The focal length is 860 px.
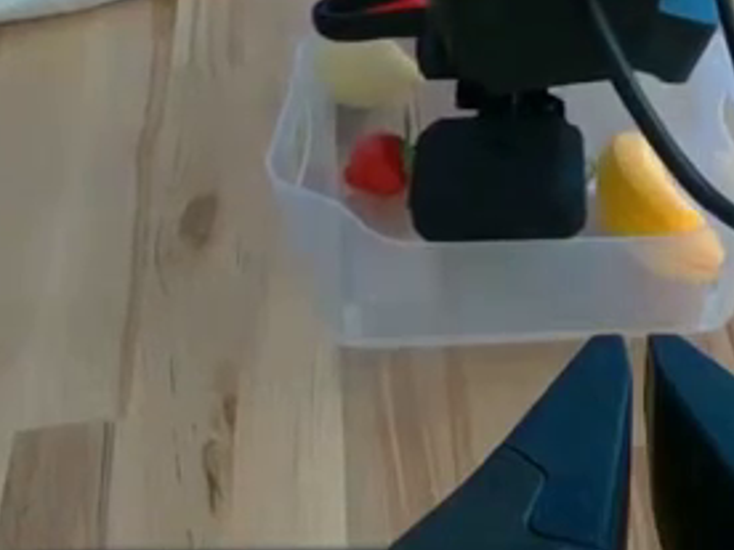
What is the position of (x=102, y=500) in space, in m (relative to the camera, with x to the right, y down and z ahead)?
(-0.100, 0.088, 0.376)

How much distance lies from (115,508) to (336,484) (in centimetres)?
8.5

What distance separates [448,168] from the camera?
32.6 cm

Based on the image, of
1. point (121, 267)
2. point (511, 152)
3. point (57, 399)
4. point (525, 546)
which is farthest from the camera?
point (121, 267)

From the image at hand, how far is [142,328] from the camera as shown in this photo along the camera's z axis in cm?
41.8

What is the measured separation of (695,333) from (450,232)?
0.457ft

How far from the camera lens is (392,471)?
368mm

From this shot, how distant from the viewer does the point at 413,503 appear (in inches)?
14.16

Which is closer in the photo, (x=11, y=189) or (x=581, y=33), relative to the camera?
(x=581, y=33)

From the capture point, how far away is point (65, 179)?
47.0 cm

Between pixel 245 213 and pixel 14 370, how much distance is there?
11.9 cm

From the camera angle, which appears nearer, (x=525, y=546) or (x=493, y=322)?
(x=525, y=546)

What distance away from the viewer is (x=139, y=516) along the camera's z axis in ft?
1.217

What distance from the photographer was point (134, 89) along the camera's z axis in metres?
0.503

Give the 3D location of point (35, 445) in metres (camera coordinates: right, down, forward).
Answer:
(-0.130, 0.068, 0.393)

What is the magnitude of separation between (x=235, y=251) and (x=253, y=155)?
0.060 metres

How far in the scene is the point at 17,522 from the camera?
37.6cm

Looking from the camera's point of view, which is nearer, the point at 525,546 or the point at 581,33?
the point at 525,546

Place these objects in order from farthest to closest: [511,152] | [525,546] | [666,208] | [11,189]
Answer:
[11,189]
[666,208]
[511,152]
[525,546]

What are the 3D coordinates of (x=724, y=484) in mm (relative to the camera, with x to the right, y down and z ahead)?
(29, 17, 67)

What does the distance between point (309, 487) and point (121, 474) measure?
76 millimetres

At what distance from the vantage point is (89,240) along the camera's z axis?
0.448 m

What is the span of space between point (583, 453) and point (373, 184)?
370 millimetres
